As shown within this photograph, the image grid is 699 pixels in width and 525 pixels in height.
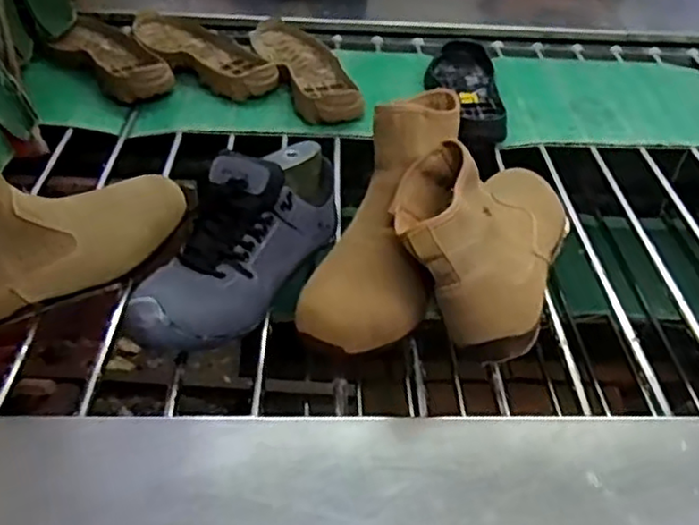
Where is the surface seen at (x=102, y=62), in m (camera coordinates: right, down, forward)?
(-0.354, -0.287, 0.985)

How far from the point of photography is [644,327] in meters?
1.145

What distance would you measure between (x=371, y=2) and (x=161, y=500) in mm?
1342

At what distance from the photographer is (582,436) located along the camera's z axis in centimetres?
52.5

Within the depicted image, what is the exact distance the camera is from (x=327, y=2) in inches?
60.49

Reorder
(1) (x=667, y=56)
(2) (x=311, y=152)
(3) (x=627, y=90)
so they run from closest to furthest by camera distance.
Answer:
(2) (x=311, y=152) < (3) (x=627, y=90) < (1) (x=667, y=56)

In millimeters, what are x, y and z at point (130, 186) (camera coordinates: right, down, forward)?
(-216, -75, 679)

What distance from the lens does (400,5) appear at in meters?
1.567

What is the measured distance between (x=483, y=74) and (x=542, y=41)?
0.657 ft

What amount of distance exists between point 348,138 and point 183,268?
373 millimetres

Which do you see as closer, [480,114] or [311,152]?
[311,152]

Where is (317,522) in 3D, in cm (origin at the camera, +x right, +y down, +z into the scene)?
(-2.1, 17.3, 46.1)

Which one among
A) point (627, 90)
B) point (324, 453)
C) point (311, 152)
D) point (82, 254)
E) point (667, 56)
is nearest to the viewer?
point (324, 453)

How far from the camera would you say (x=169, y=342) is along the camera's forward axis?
1.866 feet

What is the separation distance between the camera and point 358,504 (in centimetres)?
47.2

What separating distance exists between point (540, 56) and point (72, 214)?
32.83 inches

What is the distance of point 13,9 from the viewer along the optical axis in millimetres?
972

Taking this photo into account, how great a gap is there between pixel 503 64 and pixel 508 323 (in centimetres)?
64.6

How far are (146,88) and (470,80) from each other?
47.2 cm

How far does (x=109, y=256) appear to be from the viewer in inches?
25.32

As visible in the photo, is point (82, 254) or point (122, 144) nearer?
point (82, 254)

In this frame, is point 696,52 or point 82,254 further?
point 696,52

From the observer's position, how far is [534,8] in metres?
1.439
